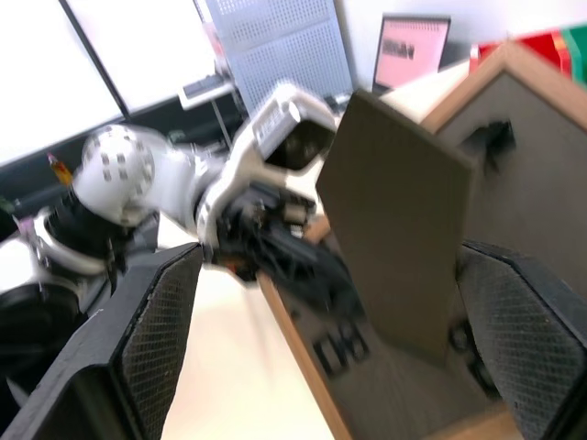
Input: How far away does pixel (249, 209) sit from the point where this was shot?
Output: 0.206 m
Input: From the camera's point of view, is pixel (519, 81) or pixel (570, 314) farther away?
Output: pixel (519, 81)
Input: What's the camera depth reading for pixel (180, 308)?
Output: 0.081 m
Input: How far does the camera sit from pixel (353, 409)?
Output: 0.228 m
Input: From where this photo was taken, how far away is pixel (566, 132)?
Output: 0.161 m
